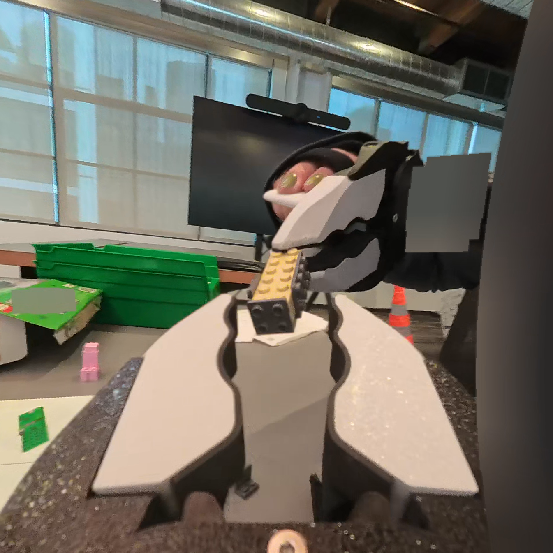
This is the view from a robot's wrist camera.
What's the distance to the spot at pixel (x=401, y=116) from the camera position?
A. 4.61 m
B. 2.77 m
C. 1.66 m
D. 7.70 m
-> A
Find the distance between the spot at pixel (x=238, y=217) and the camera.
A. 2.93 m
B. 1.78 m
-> A
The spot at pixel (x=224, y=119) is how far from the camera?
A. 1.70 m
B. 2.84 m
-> B
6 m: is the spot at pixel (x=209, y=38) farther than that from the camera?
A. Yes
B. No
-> B
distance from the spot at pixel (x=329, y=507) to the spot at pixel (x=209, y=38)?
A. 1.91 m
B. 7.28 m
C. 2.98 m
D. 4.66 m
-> D
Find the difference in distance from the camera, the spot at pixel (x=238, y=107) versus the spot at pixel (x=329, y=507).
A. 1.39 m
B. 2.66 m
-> B
